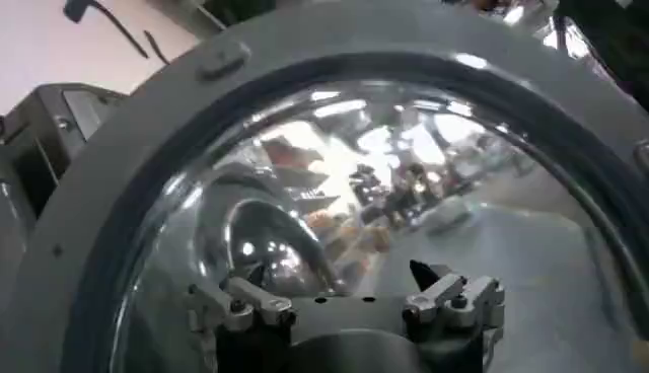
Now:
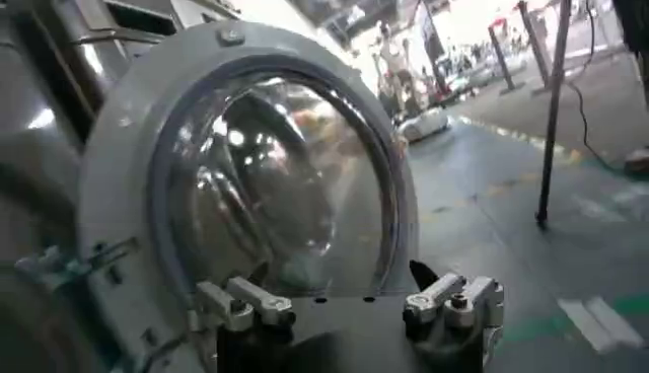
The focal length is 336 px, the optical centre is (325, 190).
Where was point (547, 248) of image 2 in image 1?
[630, 351]
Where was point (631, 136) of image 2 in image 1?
out of view
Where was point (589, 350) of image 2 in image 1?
out of view
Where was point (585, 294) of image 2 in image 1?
out of view
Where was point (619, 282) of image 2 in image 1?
out of view
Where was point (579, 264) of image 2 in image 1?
out of view
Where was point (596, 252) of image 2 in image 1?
out of view
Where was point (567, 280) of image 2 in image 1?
out of view
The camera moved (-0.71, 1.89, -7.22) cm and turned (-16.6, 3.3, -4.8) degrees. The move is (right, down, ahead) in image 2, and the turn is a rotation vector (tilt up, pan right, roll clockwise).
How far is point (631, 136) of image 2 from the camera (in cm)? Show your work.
Match in image 1: out of view, so can't triangulate
Depth ≈ 156.4 cm
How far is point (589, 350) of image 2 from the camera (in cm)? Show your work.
Match in image 1: out of view, so can't triangulate
Depth ≈ 69.1 cm
